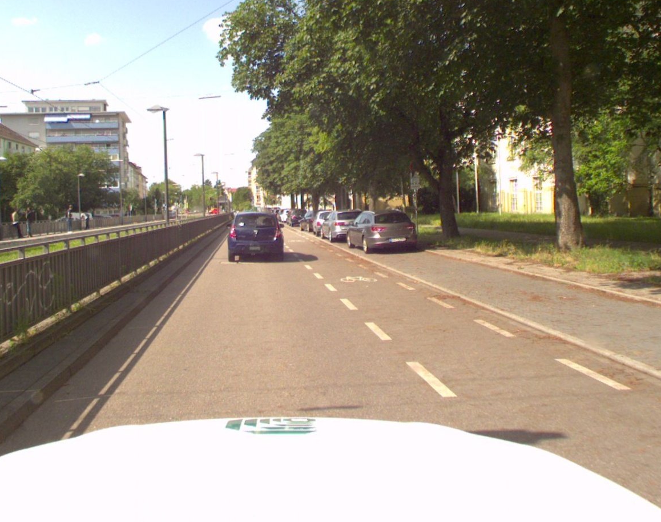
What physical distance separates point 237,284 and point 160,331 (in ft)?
15.3

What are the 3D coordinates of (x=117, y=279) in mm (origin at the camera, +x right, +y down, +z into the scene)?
(-3751, 323, 9306)

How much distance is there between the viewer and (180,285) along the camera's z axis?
36.9 feet

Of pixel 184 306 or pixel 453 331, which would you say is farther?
pixel 184 306

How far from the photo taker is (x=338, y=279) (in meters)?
12.3

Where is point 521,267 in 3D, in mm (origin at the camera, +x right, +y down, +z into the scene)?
(4127, 94, 13026)

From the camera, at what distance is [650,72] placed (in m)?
14.9

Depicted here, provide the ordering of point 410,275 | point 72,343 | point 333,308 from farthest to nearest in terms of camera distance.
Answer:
point 410,275 → point 333,308 → point 72,343

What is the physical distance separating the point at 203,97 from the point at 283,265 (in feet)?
64.0

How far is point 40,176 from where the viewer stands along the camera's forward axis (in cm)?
5404

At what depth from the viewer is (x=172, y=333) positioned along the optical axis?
22.9 feet

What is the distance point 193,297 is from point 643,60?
600 inches

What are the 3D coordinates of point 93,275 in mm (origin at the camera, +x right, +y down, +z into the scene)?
(-3566, 222, 7937)

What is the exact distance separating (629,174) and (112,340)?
39.3 metres

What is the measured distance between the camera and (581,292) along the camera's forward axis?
9.75 meters

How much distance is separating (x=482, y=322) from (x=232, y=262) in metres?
9.85

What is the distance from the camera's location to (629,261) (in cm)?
1239

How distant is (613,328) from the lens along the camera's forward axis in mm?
7223

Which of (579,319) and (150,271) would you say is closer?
(579,319)

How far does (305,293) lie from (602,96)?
16.7 m

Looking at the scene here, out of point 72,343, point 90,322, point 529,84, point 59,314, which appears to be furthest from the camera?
point 529,84

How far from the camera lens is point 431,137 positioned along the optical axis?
79.3 feet

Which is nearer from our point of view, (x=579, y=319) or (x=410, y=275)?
(x=579, y=319)
